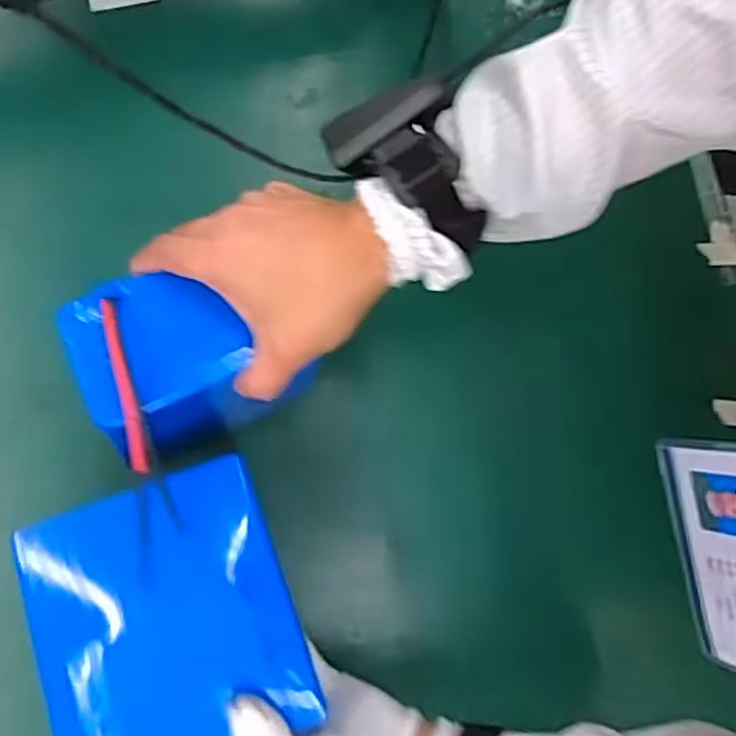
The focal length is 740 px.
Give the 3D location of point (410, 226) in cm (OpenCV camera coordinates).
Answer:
(1.9, -6.8, 35.3)

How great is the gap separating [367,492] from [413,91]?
309 mm

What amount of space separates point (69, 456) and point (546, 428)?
36.0 cm

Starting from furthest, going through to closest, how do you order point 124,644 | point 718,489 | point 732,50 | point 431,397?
1. point 431,397
2. point 124,644
3. point 718,489
4. point 732,50

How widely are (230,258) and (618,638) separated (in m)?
0.402

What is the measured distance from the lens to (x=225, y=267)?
0.368 m

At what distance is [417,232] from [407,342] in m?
0.248

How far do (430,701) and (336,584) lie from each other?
94 mm

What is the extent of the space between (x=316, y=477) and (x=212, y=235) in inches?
9.78

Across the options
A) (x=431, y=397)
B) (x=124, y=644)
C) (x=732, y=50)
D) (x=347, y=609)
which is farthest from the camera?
(x=431, y=397)

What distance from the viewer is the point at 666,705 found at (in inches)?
22.47

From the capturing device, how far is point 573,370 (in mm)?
614

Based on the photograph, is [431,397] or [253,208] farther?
[431,397]

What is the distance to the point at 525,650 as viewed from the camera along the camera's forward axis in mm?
569

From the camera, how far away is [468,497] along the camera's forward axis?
1.948ft

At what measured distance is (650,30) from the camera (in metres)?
0.325

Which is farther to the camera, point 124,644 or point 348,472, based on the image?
point 348,472

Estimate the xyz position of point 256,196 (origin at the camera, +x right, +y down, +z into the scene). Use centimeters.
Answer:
(-6.0, -9.3, 38.5)

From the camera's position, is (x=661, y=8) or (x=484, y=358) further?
(x=484, y=358)

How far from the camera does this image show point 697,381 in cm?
61.6

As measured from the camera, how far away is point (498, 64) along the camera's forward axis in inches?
14.30

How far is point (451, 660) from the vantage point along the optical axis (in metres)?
0.555

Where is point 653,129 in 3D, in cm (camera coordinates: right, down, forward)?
(12.7, -10.8, 34.2)
